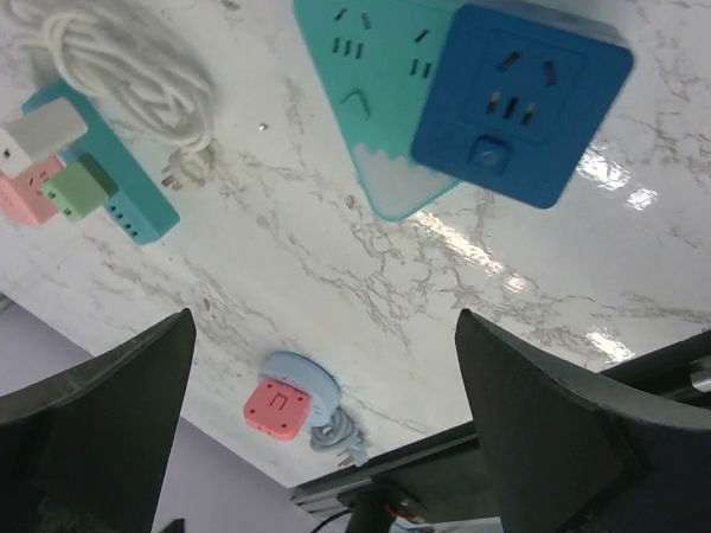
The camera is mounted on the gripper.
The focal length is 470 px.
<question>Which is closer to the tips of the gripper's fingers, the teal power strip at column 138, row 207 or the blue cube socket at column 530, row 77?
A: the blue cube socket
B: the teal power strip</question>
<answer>A</answer>
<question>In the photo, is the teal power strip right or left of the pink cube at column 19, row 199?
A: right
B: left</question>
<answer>A</answer>
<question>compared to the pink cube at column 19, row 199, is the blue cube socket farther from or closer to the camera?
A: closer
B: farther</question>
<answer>A</answer>
